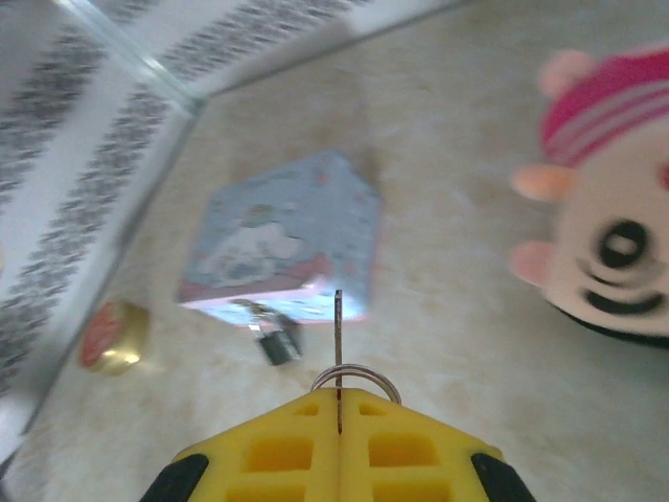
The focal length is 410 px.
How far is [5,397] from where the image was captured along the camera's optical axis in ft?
2.11

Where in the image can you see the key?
(340, 333)

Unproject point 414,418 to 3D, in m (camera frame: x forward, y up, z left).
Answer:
(0.075, -0.030, -0.015)

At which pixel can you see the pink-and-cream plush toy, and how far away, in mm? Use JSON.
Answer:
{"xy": [617, 241], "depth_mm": 173}

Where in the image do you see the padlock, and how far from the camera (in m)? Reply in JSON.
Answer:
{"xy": [274, 341], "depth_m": 0.352}

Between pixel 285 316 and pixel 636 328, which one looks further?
pixel 285 316

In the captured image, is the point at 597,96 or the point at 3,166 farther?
the point at 3,166

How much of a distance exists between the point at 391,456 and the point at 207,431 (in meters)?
0.37

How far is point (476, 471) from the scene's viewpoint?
59 millimetres

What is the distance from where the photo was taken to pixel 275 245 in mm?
330

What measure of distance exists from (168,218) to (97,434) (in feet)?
1.06

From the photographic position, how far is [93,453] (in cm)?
48.5

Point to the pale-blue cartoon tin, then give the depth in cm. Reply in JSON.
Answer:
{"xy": [284, 235], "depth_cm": 32.9}

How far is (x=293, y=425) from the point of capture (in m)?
0.07

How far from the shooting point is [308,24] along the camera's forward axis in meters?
0.57

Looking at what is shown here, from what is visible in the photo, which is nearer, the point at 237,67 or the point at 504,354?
the point at 504,354

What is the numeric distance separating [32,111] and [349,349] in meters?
0.66

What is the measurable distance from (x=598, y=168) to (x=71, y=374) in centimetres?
70.7

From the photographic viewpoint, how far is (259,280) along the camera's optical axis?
0.32 meters

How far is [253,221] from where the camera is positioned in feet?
1.20

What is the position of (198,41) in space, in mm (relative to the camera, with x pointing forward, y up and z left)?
(684, 359, 229)
